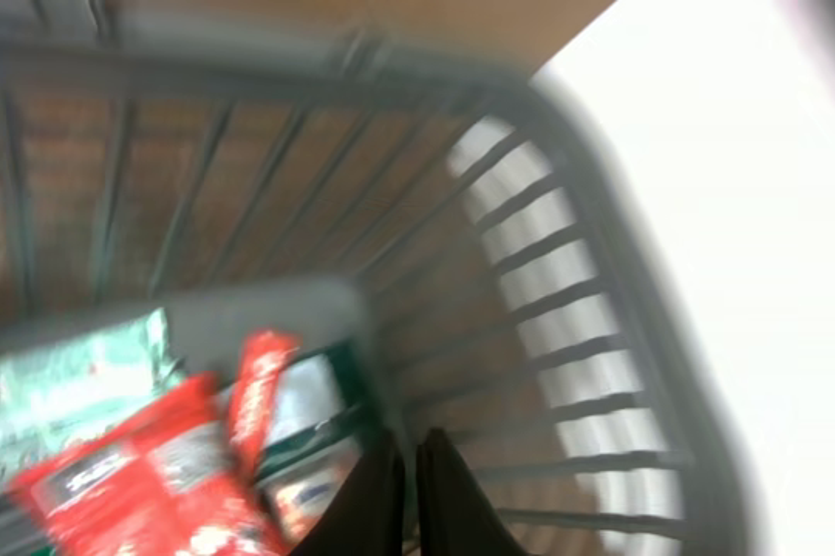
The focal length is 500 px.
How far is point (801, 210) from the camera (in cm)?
40.2
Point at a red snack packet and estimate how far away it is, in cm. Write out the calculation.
Position in the image: (269, 346)
Edge pixels: (235, 454), (275, 332)
Apparent span = √((275 − 235)² + (454 − 332)²) = 128 px
True span ≈ 9.4 cm
Depth = focal length × true span ÷ apparent span = 500 × 9.4 ÷ 128 = 36.7 cm
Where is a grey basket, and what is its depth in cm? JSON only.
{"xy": [166, 156], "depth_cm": 22.4}
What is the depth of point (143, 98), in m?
0.190
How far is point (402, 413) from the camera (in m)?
0.438
